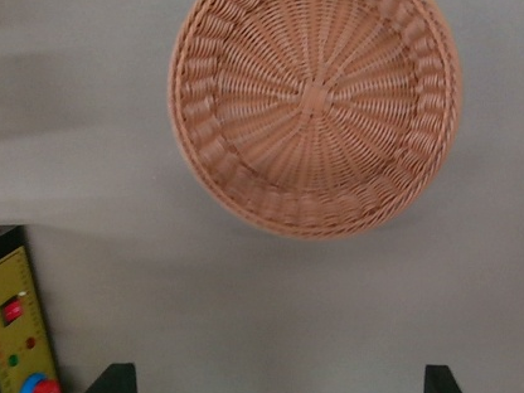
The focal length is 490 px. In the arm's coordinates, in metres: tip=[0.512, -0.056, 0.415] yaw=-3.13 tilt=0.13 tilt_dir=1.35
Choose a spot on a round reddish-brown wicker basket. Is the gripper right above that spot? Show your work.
Round reddish-brown wicker basket: at (315, 67)
Spot straight below the gripper: (317, 159)
Offset right in the picture ≈ -0.001 m
Offset up in the picture ≈ 0.099 m
Picture right, in the arm's axes = (cos(yaw), sin(yaw)) = (cos(-3.13), sin(-3.13)) = (-1.000, -0.012)
Picture up, in the arm's axes = (-sin(yaw), cos(yaw)) = (0.012, -1.000)
Move = offset right × picture right + offset up × picture up = -0.001 × (-1.000, -0.012) + 0.099 × (0.012, -1.000) = (0.002, -0.099) m
Goal = tip + move = (0.512, -0.056) + (0.002, -0.099) = (0.514, -0.155) m
Distance to move = √(0.002² + (-0.099)²) = 0.099 m
Lined up (within 0.02 m)? 0.099 ≥ 0.02, so no
